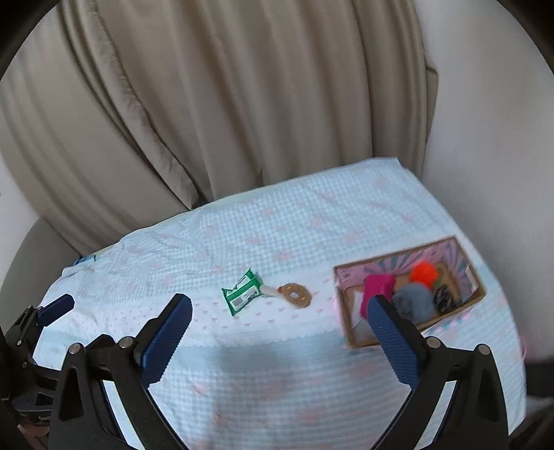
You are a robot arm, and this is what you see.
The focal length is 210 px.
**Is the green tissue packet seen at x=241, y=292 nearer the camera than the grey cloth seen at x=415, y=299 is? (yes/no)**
no

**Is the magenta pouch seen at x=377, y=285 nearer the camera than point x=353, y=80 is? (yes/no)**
yes

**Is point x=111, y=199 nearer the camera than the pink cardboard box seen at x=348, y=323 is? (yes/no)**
no

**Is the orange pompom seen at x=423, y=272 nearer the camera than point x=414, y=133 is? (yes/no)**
yes

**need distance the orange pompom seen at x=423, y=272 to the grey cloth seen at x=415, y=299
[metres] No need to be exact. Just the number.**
0.07

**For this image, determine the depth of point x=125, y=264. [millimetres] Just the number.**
714

